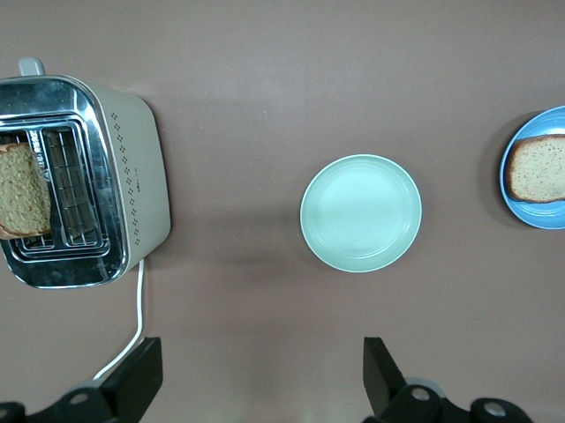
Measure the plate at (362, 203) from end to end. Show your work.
Actual size ≈ 20.0 cm
Edge pixels: (300, 213), (421, 213)
Size in the image = 421 - 300 = 121 px
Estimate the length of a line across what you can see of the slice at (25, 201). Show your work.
Actual size ≈ 10.8 cm
Edge pixels: (25, 143), (25, 236)
Size in the image = 236 - 143 = 93 px
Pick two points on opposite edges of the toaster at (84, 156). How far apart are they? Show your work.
Actual size ≈ 24.0 cm
Edge pixels: (84, 82), (86, 286)
Size in the image = sqrt((86 - 84)^2 + (286 - 82)^2) = 204 px
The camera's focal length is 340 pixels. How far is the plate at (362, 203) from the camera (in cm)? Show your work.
Distance = focal length * actual size / size in the image = 340 * 20.0 / 121 = 56.2 cm
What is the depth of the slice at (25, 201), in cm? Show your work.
Distance = focal length * actual size / size in the image = 340 * 10.8 / 93 = 39.5 cm
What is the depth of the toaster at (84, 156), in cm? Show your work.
Distance = focal length * actual size / size in the image = 340 * 24.0 / 204 = 40.0 cm
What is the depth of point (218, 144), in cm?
56.0
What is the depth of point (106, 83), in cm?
53.9
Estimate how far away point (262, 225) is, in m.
0.588
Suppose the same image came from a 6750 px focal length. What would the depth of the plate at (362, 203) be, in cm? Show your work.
Distance = focal length * actual size / size in the image = 6750 * 20.0 / 121 = 1115.7 cm
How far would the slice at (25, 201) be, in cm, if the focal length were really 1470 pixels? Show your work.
Distance = focal length * actual size / size in the image = 1470 * 10.8 / 93 = 170.7 cm
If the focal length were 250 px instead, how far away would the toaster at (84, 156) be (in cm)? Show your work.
Distance = focal length * actual size / size in the image = 250 * 24.0 / 204 = 29.4 cm
